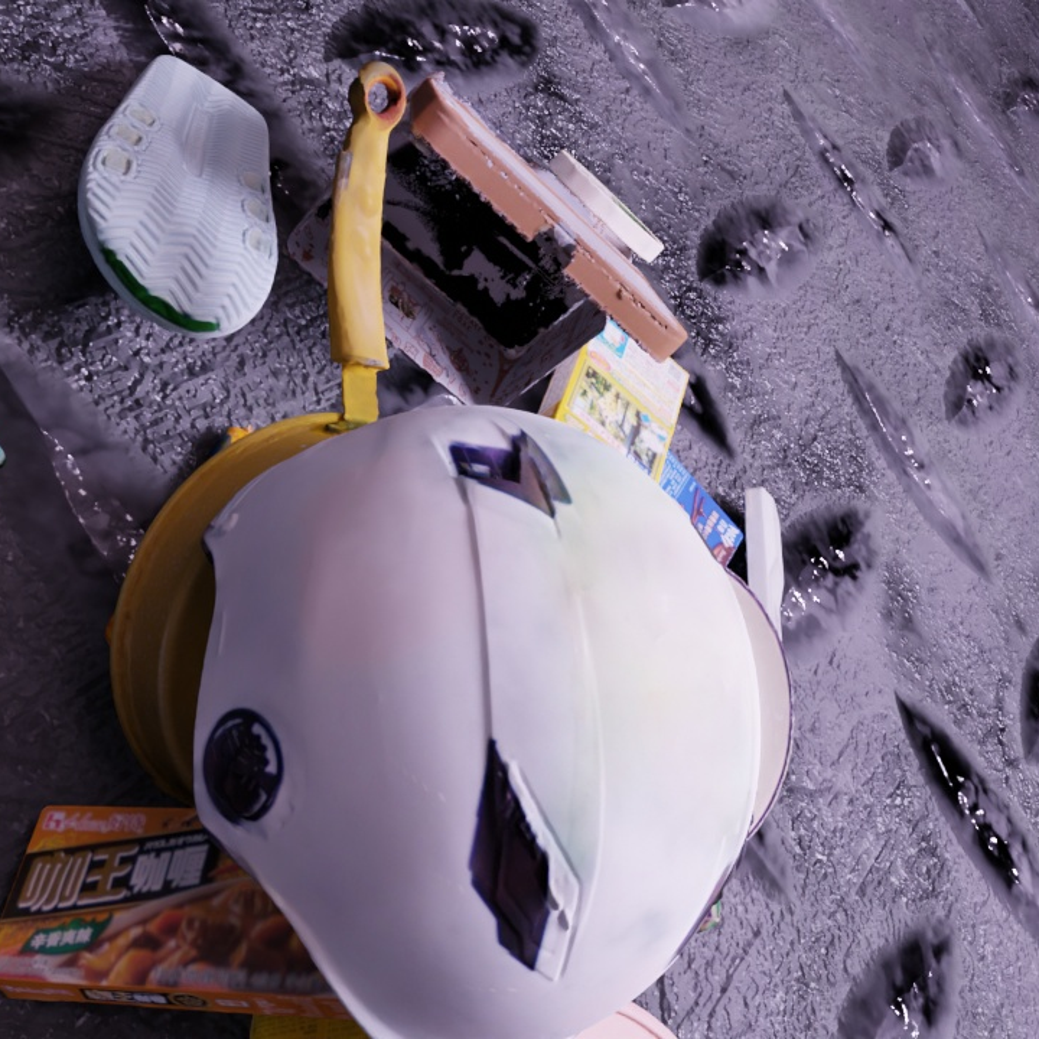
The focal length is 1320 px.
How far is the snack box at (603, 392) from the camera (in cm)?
88.6
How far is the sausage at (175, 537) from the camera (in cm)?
66.5
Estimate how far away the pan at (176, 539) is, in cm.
61.1
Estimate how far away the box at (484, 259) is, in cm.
76.9
